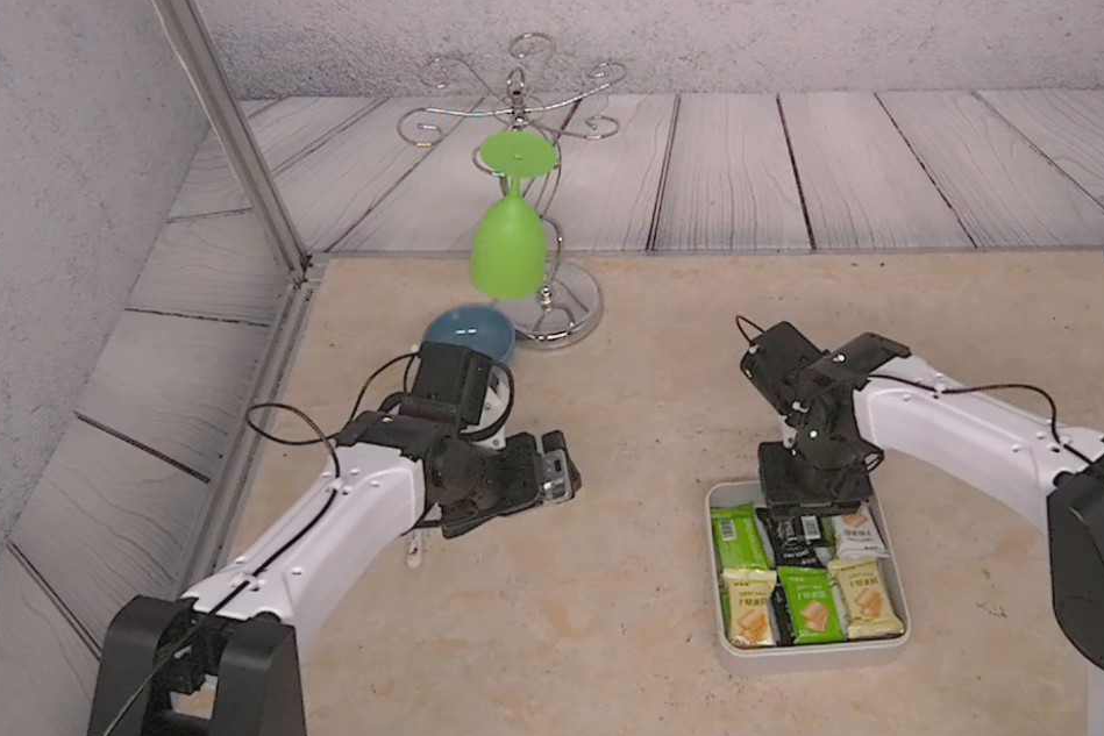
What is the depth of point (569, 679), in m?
0.860
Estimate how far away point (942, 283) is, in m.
1.209
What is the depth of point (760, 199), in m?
1.203
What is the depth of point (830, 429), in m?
0.701
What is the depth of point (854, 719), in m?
0.839
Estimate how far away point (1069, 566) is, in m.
0.516
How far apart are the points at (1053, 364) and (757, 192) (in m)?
0.444
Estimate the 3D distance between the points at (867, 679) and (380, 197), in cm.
85.4
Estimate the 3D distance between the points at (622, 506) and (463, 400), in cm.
32.0
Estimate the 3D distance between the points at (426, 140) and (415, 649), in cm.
51.5
